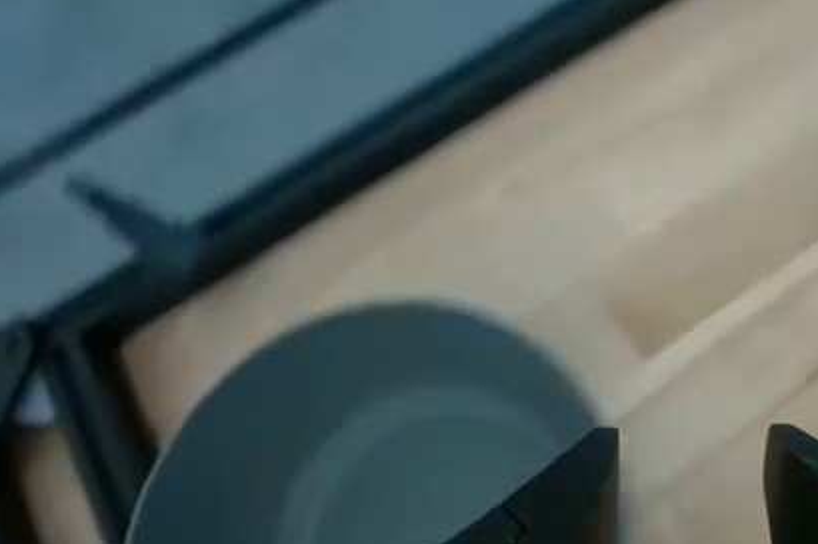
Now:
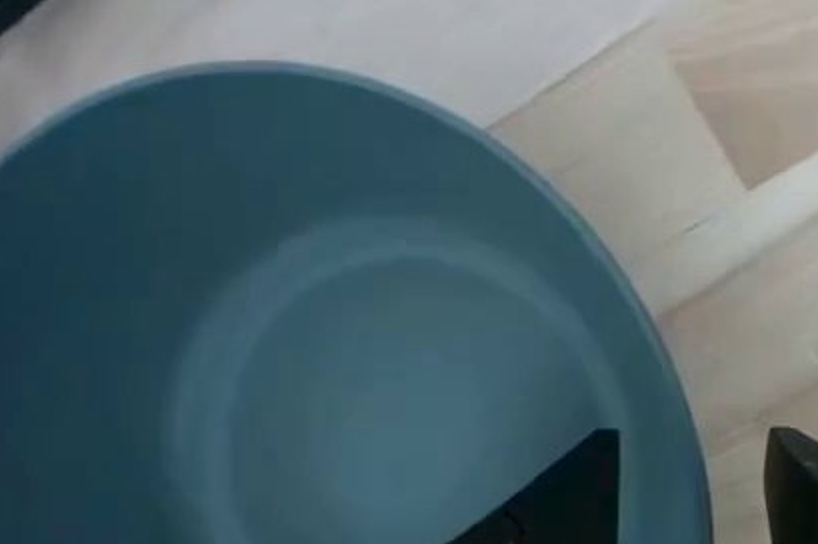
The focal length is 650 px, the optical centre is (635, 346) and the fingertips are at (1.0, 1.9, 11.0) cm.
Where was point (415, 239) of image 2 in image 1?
[449, 402]
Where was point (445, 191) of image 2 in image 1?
[473, 369]
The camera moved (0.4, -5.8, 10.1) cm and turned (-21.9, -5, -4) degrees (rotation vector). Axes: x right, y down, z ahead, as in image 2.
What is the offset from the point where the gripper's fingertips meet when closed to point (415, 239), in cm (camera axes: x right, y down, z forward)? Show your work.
Match in image 1: (449, 402)
Lens distortion: small
Without the rotation = (449, 402) rotated by (21.9, 5, 4) degrees = (508, 137)
Parallax in y = 137 - 239 = -102 px
Pixels from centre = 137 - 346 = -209 px
Depth = (focal length * move down - pixels from centre * move ahead) / parallax = (650 * (-5.8) - (-209) * 10.1) / (-102) = (-3770 - (-2110.9)) / (-102) = -1659.1 / (-102) = 16.3 cm
Right of the camera = (x - centre x) * depth / focal length = (415 - 635) * 16.3 / 650 = -5.5 cm
Down from the camera = (y - centre y) * depth / focal length = (239 - 346) * 16.3 / 650 = -2.7 cm
Offset = (right, down, depth) - fingertips = (-5.5, -2.7, 16.3) - (1.0, 1.9, 11.0) = (-6.5, -4.6, 5.3) cm
If I closed now, would that point be between the fingertips? no
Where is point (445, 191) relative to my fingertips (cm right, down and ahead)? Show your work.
Match in image 1: (473, 369)
Lens distortion: small
Without the rotation = (473, 369) rotated by (21.9, 5, 4) degrees = (532, 103)
Parallax in y = 103 - 191 = -88 px
Pixels from centre = 103 - 346 = -243 px
Depth = (focal length * move down - pixels from centre * move ahead) / parallax = (650 * (-5.8) - (-243) * 10.1) / (-88) = (-3770 - (-2454.3)) / (-88) = -1315.7 / (-88) = 15.0 cm
Right of the camera = (x - centre x) * depth / focal length = (445 - 635) * 15.0 / 650 = -4.4 cm
Down from the camera = (y - centre y) * depth / focal length = (191 - 346) * 15.0 / 650 = -3.6 cm
Offset = (right, down, depth) - fingertips = (-4.4, -3.6, 15.0) - (1.0, 1.9, 11.0) = (-5.4, -5.5, 4.0) cm
If I closed now, would that point be between the fingertips? no
